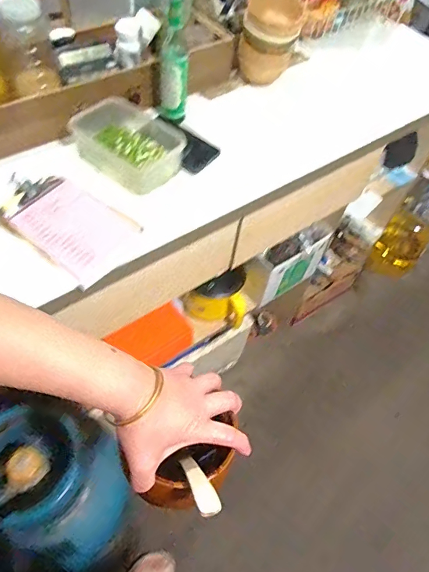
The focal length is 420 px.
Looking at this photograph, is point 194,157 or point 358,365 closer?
point 194,157

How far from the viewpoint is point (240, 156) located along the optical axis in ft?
2.972

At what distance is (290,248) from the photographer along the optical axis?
1.152 m

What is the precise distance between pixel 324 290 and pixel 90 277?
1077 millimetres

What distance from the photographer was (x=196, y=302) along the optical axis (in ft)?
3.751

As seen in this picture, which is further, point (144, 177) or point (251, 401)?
point (251, 401)

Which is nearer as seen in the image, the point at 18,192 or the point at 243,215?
the point at 18,192

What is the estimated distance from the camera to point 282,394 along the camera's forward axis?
148.4 centimetres

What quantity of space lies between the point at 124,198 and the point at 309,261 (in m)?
0.675

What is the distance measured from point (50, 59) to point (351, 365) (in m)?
1.324

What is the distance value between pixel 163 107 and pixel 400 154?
2.453ft

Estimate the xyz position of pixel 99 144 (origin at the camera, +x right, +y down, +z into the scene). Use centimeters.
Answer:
(-21.1, -26.1, 77.4)

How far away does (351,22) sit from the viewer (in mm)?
1123

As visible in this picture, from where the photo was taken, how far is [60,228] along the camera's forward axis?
65.0 centimetres

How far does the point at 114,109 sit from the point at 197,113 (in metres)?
0.183

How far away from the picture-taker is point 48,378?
297 mm

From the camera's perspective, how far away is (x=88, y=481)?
71.2 centimetres

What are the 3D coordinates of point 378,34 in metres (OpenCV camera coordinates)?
(0.439, -0.676, 1.179)

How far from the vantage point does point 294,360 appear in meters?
1.551

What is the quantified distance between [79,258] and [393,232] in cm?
157.9

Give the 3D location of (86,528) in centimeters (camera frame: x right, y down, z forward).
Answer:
(-23.3, 44.0, 75.1)

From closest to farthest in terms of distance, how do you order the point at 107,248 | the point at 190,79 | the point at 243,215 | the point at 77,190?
the point at 107,248 < the point at 77,190 < the point at 243,215 < the point at 190,79

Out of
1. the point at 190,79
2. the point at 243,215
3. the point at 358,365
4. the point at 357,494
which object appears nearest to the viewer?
the point at 243,215
